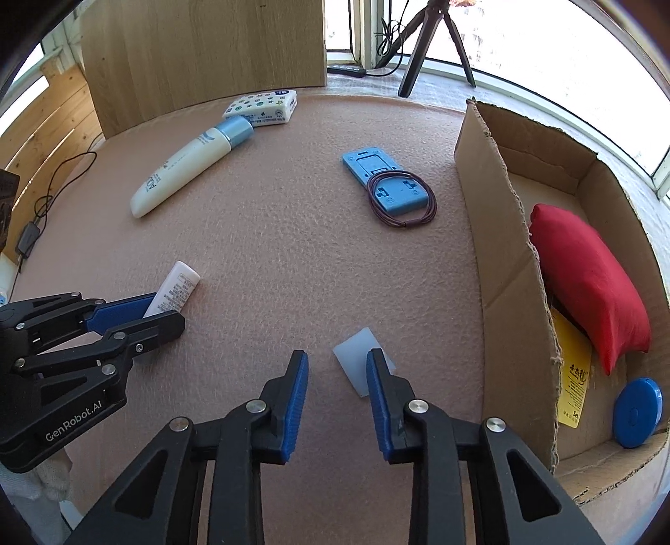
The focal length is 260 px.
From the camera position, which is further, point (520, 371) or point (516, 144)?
point (516, 144)

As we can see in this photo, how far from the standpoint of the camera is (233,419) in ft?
0.22

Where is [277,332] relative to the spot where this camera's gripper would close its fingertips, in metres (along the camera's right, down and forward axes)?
(-0.033, -0.014, 0.009)

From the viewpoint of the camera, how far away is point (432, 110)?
9.41 inches

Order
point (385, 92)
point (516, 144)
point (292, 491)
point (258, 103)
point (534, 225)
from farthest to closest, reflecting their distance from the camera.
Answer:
point (385, 92), point (258, 103), point (516, 144), point (534, 225), point (292, 491)

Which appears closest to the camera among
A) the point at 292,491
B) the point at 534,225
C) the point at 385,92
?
the point at 292,491

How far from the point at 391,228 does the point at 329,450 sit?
0.14m

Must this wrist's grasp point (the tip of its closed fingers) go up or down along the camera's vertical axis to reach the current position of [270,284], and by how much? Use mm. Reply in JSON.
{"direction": "up", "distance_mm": 41}

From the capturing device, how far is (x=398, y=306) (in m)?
0.14

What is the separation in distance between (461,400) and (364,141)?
0.22m

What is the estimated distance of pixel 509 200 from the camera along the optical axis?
97mm

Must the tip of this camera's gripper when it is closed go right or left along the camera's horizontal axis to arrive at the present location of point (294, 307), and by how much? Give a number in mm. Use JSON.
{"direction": "left", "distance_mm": 25}

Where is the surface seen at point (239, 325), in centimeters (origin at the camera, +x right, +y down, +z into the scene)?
(-5.6, 2.0, 14.1)

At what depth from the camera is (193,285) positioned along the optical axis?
0.489ft

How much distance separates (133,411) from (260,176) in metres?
0.20

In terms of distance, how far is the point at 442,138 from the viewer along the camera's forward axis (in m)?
0.21

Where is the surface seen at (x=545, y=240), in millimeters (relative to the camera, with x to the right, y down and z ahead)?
(127, -31, 116)

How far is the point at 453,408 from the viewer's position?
115mm

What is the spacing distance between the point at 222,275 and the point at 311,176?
0.10 m

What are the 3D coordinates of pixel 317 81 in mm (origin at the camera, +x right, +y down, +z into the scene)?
(-26, -295, 275)

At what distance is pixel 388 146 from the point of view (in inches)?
8.02

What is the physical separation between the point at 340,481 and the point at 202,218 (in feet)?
0.66

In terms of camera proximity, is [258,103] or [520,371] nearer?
[520,371]

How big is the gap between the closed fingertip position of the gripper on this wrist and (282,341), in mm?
32

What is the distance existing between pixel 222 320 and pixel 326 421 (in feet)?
0.27

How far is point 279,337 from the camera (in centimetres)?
13.7

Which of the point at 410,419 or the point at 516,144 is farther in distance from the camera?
the point at 516,144
